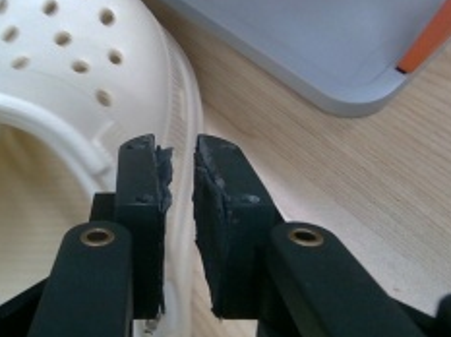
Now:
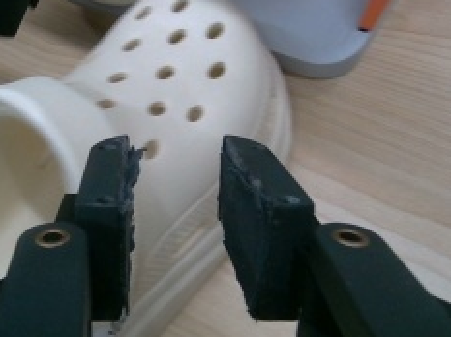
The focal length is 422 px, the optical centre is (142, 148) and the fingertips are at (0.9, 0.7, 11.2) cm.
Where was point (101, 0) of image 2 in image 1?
out of view
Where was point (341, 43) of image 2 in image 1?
[370, 81]
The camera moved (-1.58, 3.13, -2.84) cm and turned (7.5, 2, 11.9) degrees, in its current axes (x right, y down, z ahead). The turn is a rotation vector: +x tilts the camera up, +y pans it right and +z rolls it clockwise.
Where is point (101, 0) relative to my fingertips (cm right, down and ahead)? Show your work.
Match in image 1: out of view, so can't triangulate
Depth ≈ 29.1 cm
Right of the camera = (x - centre x) · depth / focal length = (101 - 142) · 29.1 / 422 = -2.8 cm
Down from the camera = (y - centre y) · depth / focal length = (0 - 148) · 29.1 / 422 = -10.2 cm
Offset = (right, down, depth) - fingertips = (-2.8, -10.2, 29.1) - (0.9, 0.7, 11.2) = (-3.7, -10.9, 17.9) cm
Would the fingertips close on that exact spot? no
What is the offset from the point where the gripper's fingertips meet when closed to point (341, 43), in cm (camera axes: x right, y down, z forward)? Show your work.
Match in image 1: (370, 81)
Lens distortion: small
With the camera's turn undone = (370, 81) rotated by (-7.5, -2, -11.9) degrees = (335, 95)
Shift in y = 95 - 43 = 52 px
Pixels from centre = 95 - 148 = -53 px
Depth = (focal length · move down - pixels from centre · move ahead) / shift = (422 · 3.13 - (-53) · (-2.84)) / 52 = (1320.86 - 150.52) / 52 = 1170.34 / 52 = 22.5 cm
Right of the camera = (x - centre x) · depth / focal length = (341 - 142) · 22.5 / 422 = 10.6 cm
Down from the camera = (y - centre y) · depth / focal length = (43 - 148) · 22.5 / 422 = -5.6 cm
Offset = (right, down, depth) - fingertips = (10.6, -5.6, 22.5) - (0.9, 0.7, 11.2) = (9.7, -6.3, 11.3) cm
Would the fingertips close on that exact spot? no
